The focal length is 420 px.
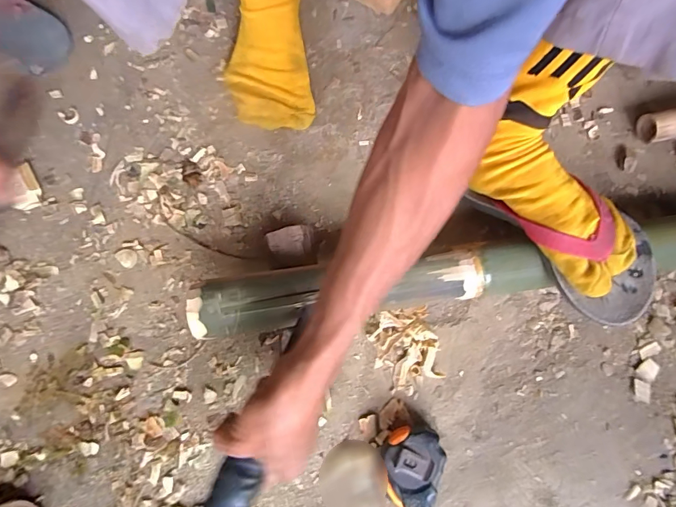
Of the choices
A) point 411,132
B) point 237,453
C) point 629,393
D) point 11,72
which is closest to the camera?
point 411,132

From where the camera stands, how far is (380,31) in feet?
1.66

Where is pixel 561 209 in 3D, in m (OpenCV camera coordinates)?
(0.191, -0.037, 0.338)

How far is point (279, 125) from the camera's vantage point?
0.47m

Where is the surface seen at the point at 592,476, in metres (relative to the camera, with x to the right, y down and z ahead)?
(0.245, 0.214, 0.380)

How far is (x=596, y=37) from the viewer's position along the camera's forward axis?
267 mm

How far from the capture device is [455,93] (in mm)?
219

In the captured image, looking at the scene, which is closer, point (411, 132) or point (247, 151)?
point (411, 132)

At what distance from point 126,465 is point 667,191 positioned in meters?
0.62

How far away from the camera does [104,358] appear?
444 mm

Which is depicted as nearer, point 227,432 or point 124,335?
point 227,432

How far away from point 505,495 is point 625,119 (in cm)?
43.1

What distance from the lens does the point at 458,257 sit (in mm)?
376

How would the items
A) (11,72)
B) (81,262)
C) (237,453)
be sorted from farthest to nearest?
(81,262)
(11,72)
(237,453)

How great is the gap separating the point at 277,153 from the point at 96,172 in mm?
190

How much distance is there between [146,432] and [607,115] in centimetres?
59.2

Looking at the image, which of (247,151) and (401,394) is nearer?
(401,394)

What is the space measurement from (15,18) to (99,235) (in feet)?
0.86

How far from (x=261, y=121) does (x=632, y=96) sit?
436 mm

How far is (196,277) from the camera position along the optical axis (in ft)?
1.50

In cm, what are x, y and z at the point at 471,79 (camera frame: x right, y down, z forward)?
(6.9, -8.9, 20.9)

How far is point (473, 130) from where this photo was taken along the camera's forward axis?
0.23 metres

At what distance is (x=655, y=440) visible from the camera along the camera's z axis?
37.7cm
